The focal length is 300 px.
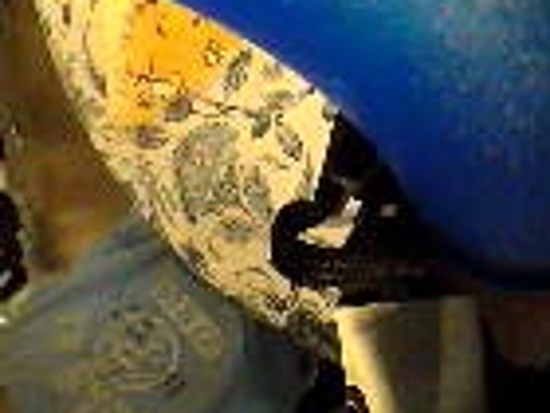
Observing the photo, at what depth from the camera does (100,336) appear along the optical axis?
0.390 m

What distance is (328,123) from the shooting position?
0.684ft

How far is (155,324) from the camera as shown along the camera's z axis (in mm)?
418

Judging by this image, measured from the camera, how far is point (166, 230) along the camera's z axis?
370mm

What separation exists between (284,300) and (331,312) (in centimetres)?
4.9

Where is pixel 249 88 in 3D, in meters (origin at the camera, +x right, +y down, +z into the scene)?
(-0.015, -0.085, 0.220)

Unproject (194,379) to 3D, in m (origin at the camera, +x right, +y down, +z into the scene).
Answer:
(-0.081, 0.232, 0.390)

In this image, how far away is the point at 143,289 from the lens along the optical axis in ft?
1.470

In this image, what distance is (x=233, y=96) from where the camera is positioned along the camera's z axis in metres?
0.229

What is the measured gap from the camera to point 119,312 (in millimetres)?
417

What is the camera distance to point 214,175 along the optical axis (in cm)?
28.1

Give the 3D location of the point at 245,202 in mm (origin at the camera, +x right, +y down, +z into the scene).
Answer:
(-25, -3, 280)

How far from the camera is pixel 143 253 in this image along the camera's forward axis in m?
0.490

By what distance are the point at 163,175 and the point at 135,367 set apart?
0.271 meters

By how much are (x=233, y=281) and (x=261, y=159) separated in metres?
0.155

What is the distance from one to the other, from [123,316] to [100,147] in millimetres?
255
